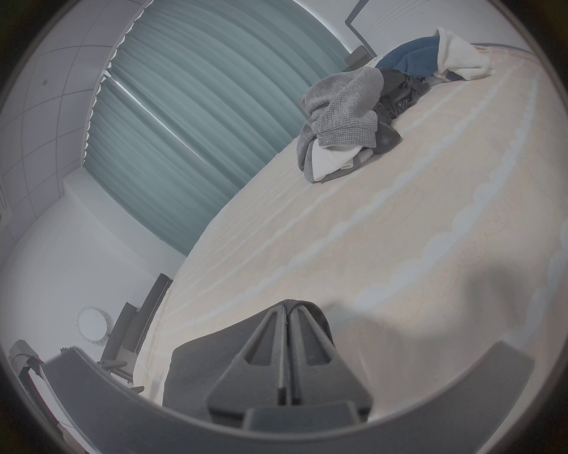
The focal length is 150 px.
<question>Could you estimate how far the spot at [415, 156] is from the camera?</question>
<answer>Seen from the camera, the spot at [415, 156] lies at a depth of 12.9 centimetres.</answer>
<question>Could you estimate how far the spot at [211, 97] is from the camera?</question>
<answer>Seen from the camera, the spot at [211, 97] lies at a depth of 104.1 centimetres.</answer>
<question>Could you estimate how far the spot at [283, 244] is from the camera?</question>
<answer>Seen from the camera, the spot at [283, 244] lies at a depth of 21.4 centimetres.</answer>
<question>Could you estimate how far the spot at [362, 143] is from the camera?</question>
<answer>Seen from the camera, the spot at [362, 143] lies at a depth of 16.0 centimetres.</answer>
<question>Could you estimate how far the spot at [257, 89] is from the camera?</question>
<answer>Seen from the camera, the spot at [257, 89] lies at a depth of 102.1 centimetres.</answer>
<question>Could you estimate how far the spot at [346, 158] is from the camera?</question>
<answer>Seen from the camera, the spot at [346, 158] lies at a depth of 18.9 centimetres.</answer>
